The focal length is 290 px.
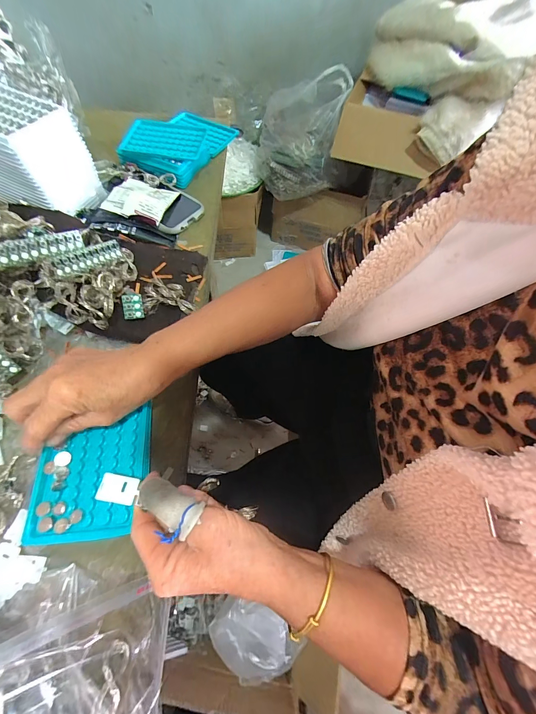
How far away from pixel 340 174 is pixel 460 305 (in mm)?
1231

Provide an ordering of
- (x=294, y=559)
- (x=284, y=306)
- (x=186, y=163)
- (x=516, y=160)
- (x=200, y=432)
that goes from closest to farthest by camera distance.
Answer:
(x=516, y=160)
(x=294, y=559)
(x=284, y=306)
(x=186, y=163)
(x=200, y=432)

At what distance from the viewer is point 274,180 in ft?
3.692

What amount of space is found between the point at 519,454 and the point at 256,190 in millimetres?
1274

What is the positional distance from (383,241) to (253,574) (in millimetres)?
274

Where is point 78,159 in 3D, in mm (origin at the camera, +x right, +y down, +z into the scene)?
(-262, -274, 403)

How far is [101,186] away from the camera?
450mm

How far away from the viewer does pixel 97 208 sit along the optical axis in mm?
430

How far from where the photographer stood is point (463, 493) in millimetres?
212

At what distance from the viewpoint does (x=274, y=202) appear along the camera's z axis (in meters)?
1.218

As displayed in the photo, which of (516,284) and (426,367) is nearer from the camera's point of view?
(516,284)

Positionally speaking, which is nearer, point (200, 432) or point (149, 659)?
point (149, 659)

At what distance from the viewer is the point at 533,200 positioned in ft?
0.521

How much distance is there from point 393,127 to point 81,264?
4.018 feet

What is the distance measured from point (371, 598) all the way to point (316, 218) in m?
1.404

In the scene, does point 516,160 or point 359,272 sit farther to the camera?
point 359,272

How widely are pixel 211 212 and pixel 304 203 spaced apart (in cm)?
92.0

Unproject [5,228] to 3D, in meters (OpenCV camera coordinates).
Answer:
(-0.284, -0.140, 0.314)

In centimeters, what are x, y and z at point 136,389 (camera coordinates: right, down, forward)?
(-11.9, 2.9, 26.2)

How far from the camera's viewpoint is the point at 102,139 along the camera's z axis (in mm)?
625

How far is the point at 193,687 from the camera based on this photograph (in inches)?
21.84

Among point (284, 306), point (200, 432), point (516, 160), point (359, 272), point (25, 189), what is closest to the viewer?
point (516, 160)

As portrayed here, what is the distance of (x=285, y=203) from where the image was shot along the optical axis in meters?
1.233
